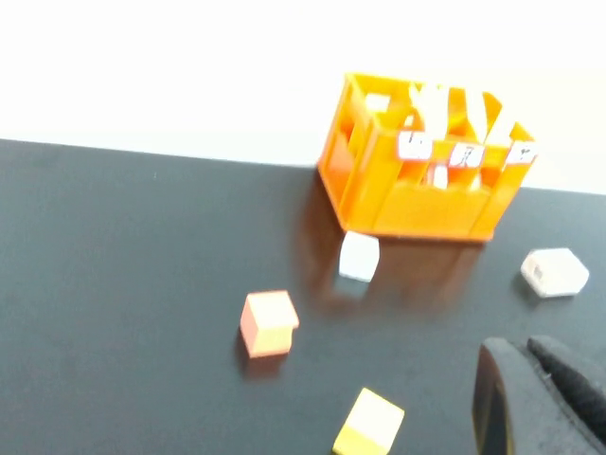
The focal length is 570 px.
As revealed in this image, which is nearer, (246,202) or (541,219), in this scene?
(246,202)

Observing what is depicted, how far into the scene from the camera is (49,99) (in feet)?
2.012

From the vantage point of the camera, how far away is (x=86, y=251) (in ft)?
1.747

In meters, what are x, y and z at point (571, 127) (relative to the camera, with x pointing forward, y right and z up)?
(0.790, 0.372, 0.147)

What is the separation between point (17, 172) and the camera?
59.4cm

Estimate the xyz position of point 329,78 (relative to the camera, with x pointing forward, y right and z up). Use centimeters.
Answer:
(66.7, 3.6, 18.2)

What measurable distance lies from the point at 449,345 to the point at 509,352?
0.471 m

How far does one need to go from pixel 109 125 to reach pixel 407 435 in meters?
0.453

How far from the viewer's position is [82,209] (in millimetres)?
574

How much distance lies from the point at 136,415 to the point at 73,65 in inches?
14.62

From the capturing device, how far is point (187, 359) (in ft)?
1.537

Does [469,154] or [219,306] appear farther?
[469,154]

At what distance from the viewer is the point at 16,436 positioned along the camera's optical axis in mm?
387

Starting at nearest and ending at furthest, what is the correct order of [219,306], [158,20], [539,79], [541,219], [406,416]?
1. [406,416]
2. [219,306]
3. [158,20]
4. [539,79]
5. [541,219]

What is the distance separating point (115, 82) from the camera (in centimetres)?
61.7

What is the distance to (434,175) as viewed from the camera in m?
0.630

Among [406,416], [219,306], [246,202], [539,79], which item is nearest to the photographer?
[406,416]

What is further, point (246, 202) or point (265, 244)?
point (246, 202)

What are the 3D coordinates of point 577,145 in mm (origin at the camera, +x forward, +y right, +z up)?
(815, 392, 126)

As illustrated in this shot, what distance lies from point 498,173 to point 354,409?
1.120 feet

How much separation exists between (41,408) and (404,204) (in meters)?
0.410

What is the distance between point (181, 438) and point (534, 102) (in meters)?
0.606

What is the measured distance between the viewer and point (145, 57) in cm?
60.5
